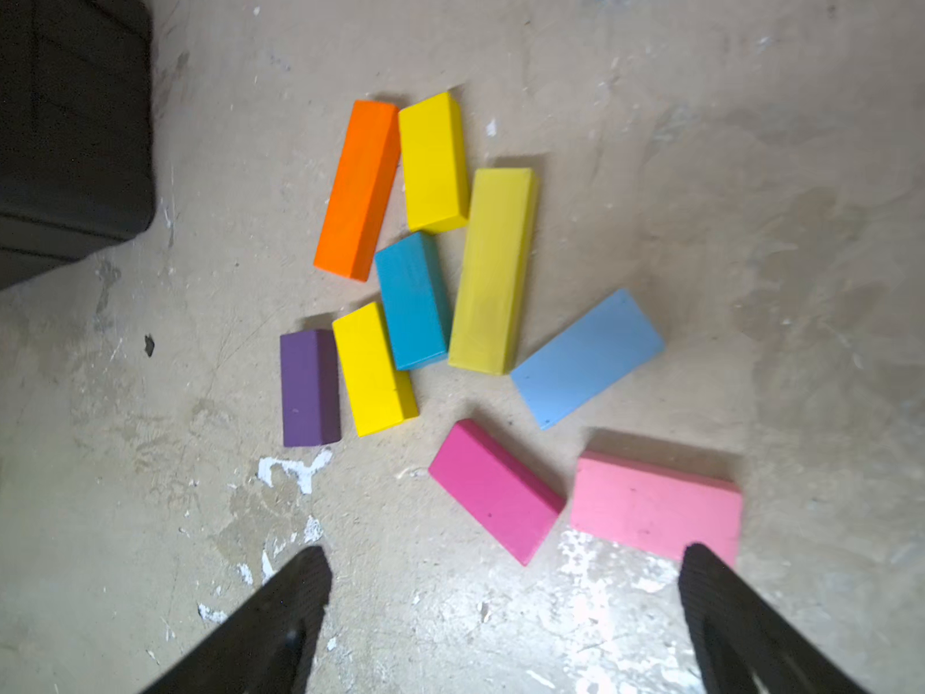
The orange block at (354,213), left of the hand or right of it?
left

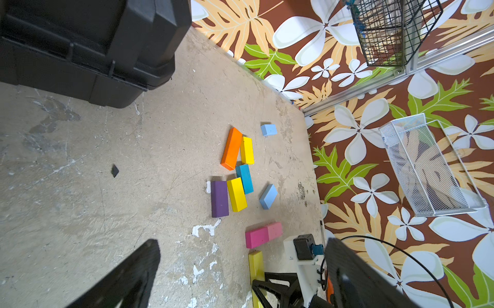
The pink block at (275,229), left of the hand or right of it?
right

